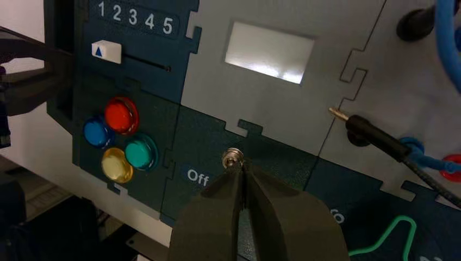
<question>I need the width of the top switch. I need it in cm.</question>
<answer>1.4 cm.</answer>
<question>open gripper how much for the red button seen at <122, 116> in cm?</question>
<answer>2.7 cm.</answer>
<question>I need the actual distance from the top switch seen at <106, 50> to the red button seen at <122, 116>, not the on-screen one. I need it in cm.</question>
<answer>5.0 cm.</answer>
